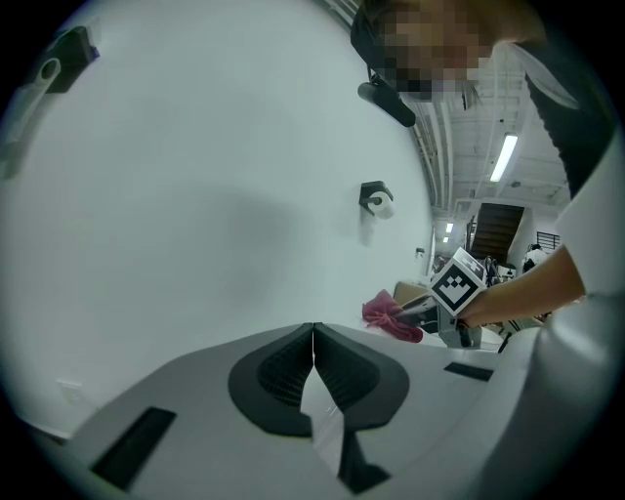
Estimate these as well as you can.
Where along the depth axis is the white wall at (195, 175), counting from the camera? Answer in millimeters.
It's 219 mm away.
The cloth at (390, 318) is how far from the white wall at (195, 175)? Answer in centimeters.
The distance is about 47.3 cm.
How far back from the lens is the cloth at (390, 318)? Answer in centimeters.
26.4 cm, roughly.
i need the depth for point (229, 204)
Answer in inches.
Around 10.8 in.
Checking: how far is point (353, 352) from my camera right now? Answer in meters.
0.065 m.
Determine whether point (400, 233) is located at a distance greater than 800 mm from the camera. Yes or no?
Yes.
